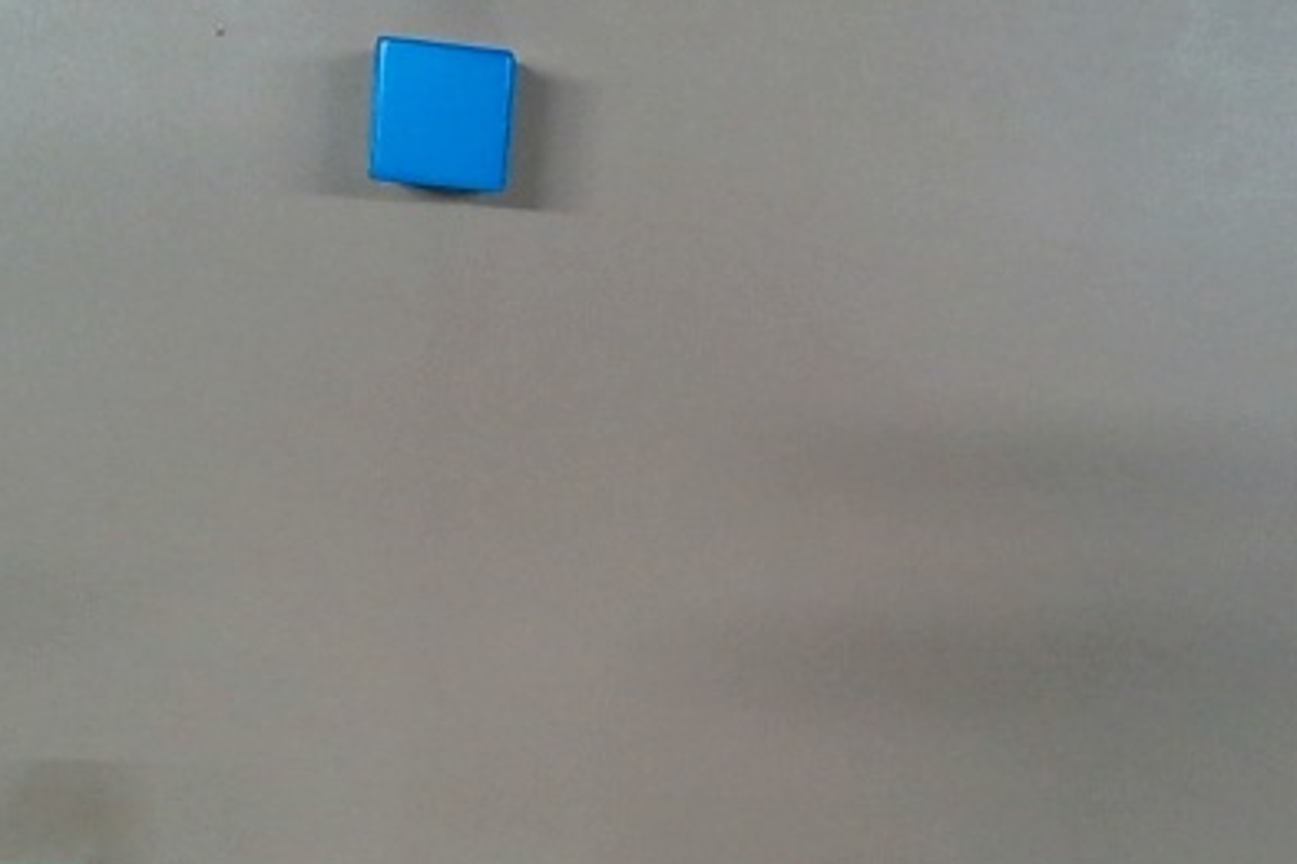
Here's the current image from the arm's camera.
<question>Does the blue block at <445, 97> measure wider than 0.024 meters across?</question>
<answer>Yes</answer>
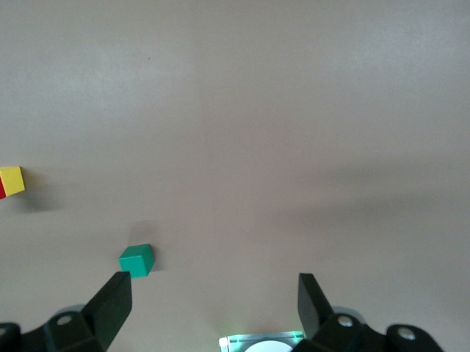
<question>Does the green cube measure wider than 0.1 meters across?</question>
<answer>No</answer>
